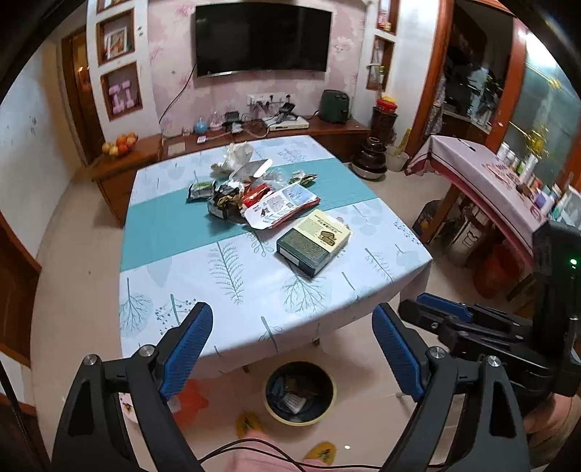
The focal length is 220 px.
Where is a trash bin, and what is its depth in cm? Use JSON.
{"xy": [300, 392], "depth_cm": 75.8}
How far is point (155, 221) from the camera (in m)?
0.464
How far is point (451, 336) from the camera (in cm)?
11.1
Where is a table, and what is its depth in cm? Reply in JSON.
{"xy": [254, 287], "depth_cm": 37.7}
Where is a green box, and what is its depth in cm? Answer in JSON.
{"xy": [314, 241], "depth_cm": 41.0}
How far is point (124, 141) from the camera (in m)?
1.024
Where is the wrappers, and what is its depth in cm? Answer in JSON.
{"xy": [254, 196], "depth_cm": 47.2}
